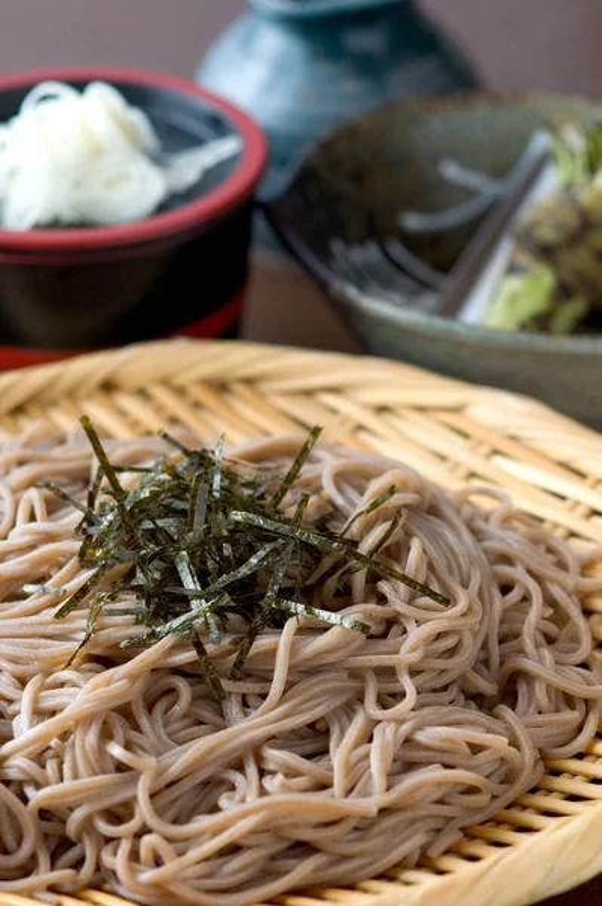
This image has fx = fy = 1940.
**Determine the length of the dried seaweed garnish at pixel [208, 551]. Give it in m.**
I'd put the dried seaweed garnish at pixel [208, 551] at 0.095 m.

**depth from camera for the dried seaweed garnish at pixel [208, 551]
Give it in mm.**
It's roughly 438 mm from the lens.

